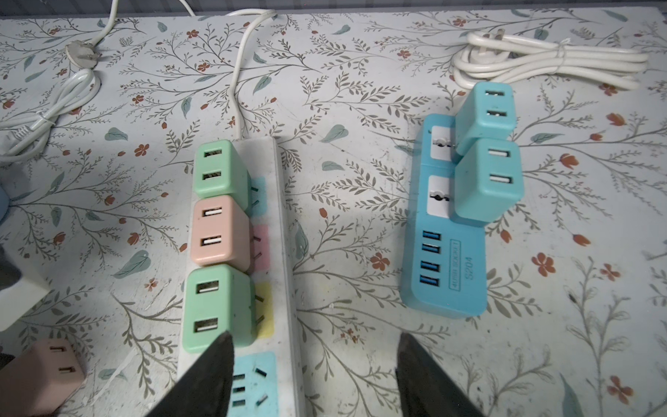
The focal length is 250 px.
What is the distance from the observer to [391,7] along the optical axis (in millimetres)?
386

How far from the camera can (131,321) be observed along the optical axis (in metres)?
0.194

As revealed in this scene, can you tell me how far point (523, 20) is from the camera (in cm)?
33.3

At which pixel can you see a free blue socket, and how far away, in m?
(254, 387), 0.152 m

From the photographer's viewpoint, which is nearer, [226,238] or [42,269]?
[226,238]

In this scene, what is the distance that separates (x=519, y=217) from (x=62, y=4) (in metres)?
0.747

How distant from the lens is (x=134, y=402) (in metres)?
0.172

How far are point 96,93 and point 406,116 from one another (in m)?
0.393

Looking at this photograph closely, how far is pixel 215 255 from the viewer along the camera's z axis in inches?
5.47

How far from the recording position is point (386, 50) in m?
0.318

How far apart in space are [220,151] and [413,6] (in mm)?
385

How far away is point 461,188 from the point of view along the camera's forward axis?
0.178 metres

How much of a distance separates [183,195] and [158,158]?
6.0 cm

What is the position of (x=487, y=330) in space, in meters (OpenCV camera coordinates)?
(0.111, 0.084, 0.192)

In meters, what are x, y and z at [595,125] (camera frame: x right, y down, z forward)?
(0.258, -0.077, 0.265)

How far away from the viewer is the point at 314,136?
0.266 meters

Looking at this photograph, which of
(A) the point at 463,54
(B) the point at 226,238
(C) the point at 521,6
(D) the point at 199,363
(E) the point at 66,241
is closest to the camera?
(D) the point at 199,363

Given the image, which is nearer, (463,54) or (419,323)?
(419,323)
